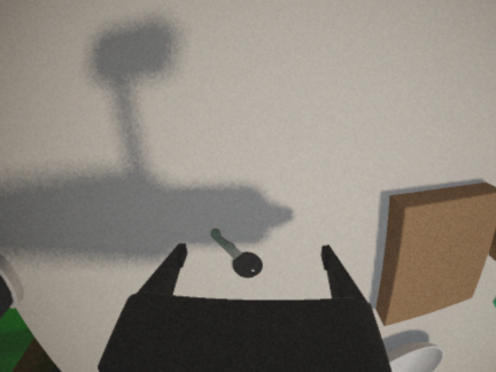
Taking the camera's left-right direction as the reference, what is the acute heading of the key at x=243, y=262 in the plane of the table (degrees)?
60°.
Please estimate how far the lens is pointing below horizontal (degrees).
71°.
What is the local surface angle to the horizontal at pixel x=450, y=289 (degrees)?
0°.
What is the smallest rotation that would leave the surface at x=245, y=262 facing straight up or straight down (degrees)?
0°.
